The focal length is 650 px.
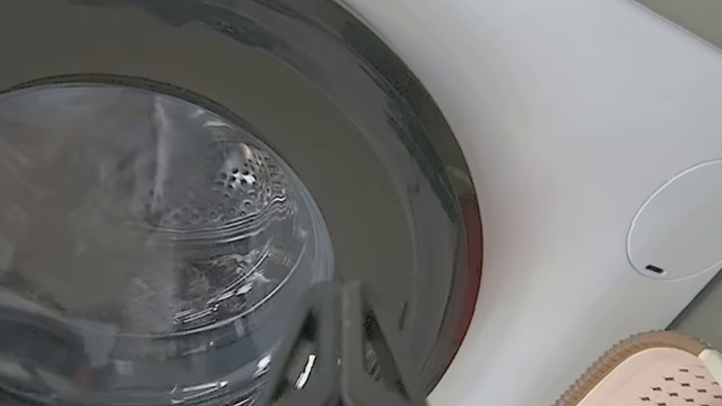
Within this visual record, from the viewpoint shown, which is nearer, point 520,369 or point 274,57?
point 274,57

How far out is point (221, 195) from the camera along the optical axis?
1.487ft

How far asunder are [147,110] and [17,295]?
18.3 cm

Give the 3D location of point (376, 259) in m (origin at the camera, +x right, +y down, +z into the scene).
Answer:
(0.009, 0.037, 0.414)

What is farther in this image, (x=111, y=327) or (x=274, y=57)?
(x=111, y=327)

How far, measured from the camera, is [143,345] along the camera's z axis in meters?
0.516

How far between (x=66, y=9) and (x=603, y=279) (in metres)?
0.396

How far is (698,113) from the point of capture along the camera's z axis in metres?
0.416

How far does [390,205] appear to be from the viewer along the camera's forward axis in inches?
15.20

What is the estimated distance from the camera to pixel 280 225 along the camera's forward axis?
1.515ft

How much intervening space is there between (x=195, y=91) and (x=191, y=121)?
0.086 meters

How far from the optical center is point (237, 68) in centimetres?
32.8

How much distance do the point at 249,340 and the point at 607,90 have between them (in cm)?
32.1

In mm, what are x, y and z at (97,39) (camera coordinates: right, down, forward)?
(-130, -81, 309)

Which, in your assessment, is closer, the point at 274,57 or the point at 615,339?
the point at 274,57

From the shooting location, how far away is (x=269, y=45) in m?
0.323

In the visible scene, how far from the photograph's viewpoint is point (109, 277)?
482 millimetres

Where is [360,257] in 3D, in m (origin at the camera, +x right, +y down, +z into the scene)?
(-0.001, 0.035, 0.414)

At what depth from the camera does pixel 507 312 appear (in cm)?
48.8

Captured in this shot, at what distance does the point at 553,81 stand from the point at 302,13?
16.2cm

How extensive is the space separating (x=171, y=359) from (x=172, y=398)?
34 mm
